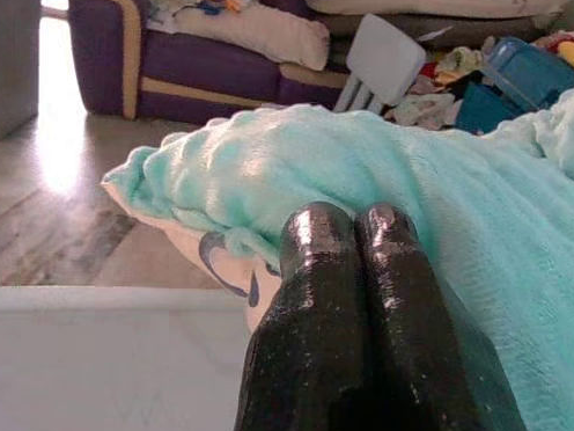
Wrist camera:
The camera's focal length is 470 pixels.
The 3D distance between the surface at (x=539, y=302) and the surface at (x=284, y=131) comes to 0.07 m.
Measured from the camera, the surface at (x=287, y=307) is 0.06 m away.
In the comparison between the surface at (x=554, y=365) and the surface at (x=181, y=179), the closer to the camera is the surface at (x=554, y=365).
The distance from the surface at (x=554, y=365) to the surface at (x=311, y=257) is 0.06 m.
From the lens, the surface at (x=311, y=257) is about 0.07 m away.
